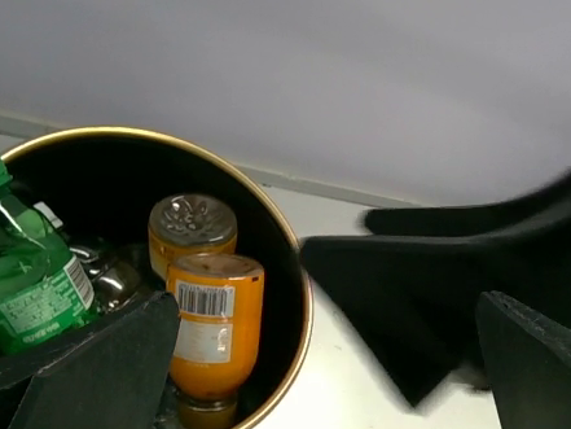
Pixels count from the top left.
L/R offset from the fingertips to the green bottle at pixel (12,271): Left by 170 mm
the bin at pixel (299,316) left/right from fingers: Left by 26 mm
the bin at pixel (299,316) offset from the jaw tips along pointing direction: 107 mm
